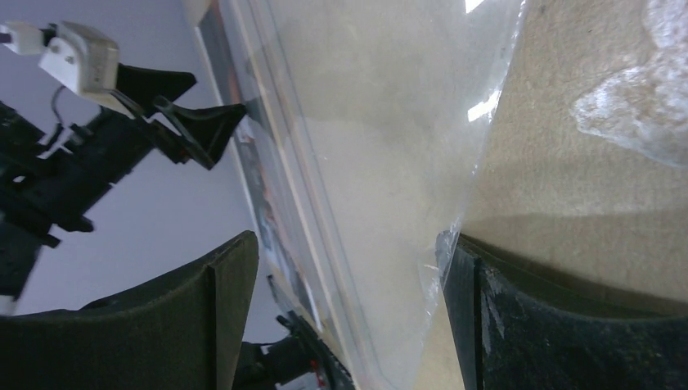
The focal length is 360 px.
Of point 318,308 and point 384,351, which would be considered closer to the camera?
point 384,351

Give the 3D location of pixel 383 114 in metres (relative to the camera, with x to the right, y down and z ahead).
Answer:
(0.018, -0.037, 0.164)

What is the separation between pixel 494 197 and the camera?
4.61 inches

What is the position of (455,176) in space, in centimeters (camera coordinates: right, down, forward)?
(4.2, -0.7, 13.3)

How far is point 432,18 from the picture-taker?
0.118 meters

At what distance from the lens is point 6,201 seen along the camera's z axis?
11.90 inches

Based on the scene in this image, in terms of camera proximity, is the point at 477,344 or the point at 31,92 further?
the point at 31,92

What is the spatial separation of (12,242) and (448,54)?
0.383 m

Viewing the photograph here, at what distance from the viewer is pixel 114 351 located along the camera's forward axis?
0.059 metres

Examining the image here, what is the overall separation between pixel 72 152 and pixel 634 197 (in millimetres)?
400

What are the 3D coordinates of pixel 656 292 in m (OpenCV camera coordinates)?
(0.073, 0.023, 0.080)

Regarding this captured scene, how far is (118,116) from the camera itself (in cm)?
33.4

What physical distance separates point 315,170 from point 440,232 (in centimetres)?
14.7

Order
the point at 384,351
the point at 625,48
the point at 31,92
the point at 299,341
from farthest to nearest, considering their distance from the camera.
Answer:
1. the point at 31,92
2. the point at 299,341
3. the point at 384,351
4. the point at 625,48

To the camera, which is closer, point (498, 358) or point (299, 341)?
point (498, 358)

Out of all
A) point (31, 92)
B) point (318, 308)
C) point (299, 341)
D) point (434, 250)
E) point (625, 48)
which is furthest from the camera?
point (31, 92)

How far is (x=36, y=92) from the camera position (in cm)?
65.6

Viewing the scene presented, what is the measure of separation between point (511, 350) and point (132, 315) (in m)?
0.079

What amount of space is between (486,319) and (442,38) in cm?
8.8

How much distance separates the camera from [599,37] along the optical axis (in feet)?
0.248

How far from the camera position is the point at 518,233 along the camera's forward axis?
0.113 meters

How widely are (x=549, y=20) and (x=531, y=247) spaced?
6.4 cm

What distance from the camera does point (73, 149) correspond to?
32.5 cm
